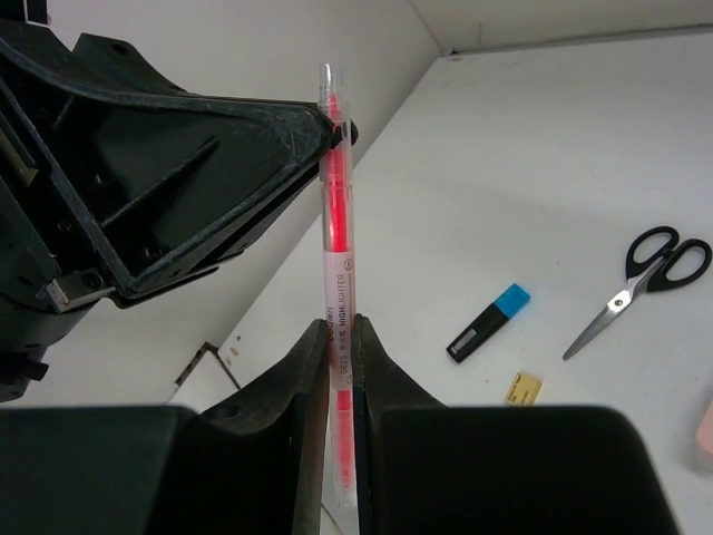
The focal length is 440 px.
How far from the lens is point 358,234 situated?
0.709 m

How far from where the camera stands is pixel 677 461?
32.5 cm

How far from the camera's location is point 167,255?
137 millimetres

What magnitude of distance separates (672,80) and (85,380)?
93.1 cm

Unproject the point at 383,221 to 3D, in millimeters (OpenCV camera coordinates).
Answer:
(39, -76, 686)

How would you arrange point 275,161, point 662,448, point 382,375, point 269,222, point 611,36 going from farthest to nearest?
point 611,36, point 662,448, point 269,222, point 275,161, point 382,375

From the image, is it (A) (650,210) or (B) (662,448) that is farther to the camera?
(A) (650,210)

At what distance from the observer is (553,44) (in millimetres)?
680

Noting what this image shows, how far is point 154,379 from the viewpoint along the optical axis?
0.783 metres

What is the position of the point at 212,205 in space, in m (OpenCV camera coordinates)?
(-0.046, -0.020, 0.139)

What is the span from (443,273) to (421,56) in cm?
53.5

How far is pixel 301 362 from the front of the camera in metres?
0.100

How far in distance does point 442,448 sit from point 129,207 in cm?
14.2

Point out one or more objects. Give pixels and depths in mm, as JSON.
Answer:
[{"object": "pen", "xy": [335, 229], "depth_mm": 123}]

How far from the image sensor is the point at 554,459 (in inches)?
1.20

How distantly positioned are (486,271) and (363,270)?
198 millimetres

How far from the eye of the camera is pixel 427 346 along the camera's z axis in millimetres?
517

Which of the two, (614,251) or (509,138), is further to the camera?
(509,138)
